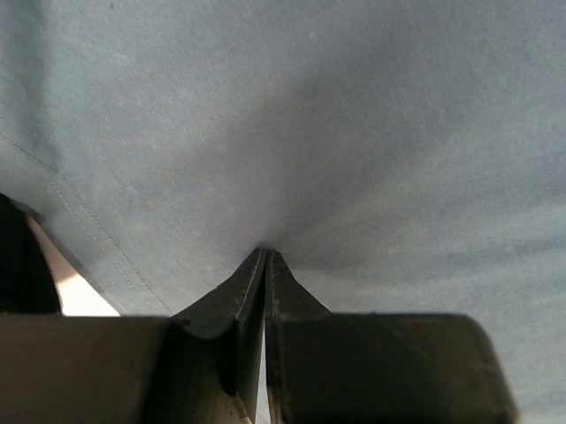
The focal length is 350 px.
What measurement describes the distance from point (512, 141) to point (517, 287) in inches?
2.51

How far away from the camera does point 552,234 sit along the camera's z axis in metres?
0.127

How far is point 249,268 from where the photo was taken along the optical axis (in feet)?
0.385

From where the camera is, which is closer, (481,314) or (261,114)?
(261,114)

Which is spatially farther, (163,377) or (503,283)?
(503,283)

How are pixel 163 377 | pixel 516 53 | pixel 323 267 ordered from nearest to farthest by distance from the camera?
pixel 163 377 → pixel 516 53 → pixel 323 267

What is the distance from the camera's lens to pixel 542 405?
0.565ft

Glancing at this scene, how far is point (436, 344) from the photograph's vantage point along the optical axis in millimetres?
33

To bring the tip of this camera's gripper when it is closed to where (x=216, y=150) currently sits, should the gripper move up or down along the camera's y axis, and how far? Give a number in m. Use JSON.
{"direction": "up", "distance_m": 0.042}

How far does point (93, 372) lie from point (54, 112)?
130 mm

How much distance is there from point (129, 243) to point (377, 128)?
11.5 centimetres

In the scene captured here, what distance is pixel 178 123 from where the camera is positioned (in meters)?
0.125

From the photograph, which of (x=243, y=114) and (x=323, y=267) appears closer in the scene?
(x=243, y=114)

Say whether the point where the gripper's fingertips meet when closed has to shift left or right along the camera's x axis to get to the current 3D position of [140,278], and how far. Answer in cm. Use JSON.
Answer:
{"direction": "left", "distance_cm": 6.1}

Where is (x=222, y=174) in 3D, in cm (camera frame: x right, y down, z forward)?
(-2.2, -1.7, 13.2)

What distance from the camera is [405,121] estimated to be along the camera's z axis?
11.5 cm

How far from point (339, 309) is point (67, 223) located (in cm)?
12.8

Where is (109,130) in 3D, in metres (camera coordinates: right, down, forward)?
(-0.064, -0.033, 0.129)

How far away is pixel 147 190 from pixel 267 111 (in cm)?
5.9

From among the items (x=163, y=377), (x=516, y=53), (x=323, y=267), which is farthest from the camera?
(x=323, y=267)

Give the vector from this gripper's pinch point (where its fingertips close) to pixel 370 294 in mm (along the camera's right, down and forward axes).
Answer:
(45, 17, 2)

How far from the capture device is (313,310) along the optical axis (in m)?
0.083

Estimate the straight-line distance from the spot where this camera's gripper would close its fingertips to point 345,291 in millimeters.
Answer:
38

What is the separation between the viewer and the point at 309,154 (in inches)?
4.89

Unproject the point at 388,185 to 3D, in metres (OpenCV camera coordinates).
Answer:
(0.040, -0.012, 0.126)

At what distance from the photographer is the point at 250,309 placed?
0.087 meters

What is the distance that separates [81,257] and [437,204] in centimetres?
15.8
